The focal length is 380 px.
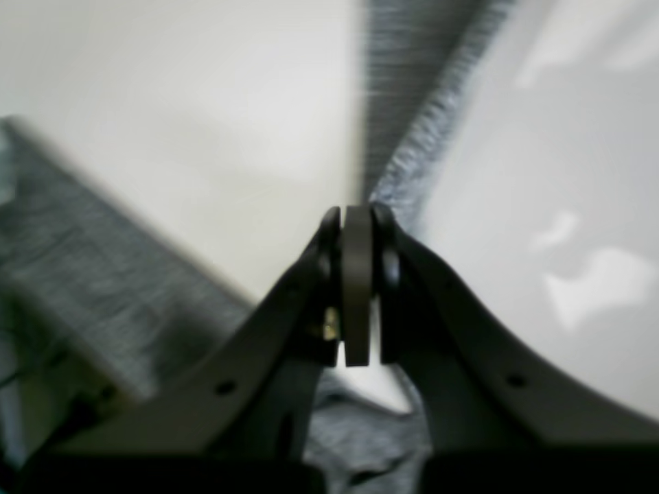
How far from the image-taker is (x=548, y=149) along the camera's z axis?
0.186m

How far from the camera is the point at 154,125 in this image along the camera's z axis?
29.6cm

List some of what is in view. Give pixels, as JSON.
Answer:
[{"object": "sleeve", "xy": [400, 137]}]

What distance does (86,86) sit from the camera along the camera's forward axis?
31.7 cm

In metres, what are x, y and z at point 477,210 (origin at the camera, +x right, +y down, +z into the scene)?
(0.084, -0.021, 0.206)

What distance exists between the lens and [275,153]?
255 millimetres

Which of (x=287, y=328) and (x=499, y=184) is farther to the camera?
(x=499, y=184)

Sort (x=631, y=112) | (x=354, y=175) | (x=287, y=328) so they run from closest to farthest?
(x=287, y=328) → (x=631, y=112) → (x=354, y=175)

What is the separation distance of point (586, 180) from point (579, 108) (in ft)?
0.119

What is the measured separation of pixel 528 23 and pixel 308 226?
0.168 meters

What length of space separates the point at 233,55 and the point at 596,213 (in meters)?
0.238

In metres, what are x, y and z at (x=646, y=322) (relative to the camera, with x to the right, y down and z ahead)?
(0.164, 0.039, 0.177)

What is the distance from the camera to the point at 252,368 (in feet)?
0.206

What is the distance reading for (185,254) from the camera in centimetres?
29.3

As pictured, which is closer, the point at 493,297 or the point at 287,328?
the point at 287,328

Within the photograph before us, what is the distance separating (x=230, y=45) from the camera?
25.3 centimetres

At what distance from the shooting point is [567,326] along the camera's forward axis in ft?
0.636

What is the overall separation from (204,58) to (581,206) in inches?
9.94
